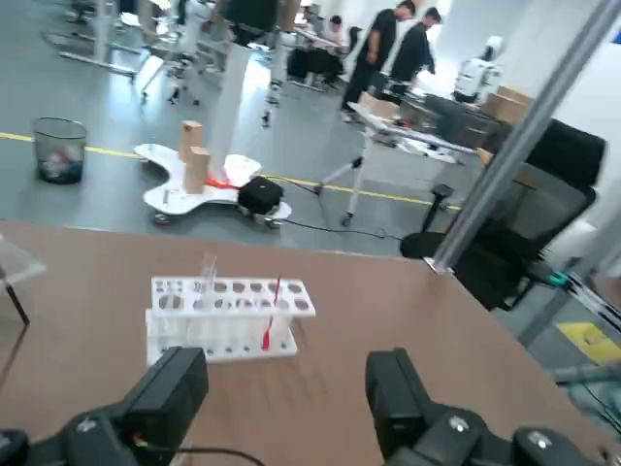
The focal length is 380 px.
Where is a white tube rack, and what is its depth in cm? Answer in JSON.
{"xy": [223, 316], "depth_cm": 48.3}
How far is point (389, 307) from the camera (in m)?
0.778
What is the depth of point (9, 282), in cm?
37.7
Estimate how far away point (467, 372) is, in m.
0.691
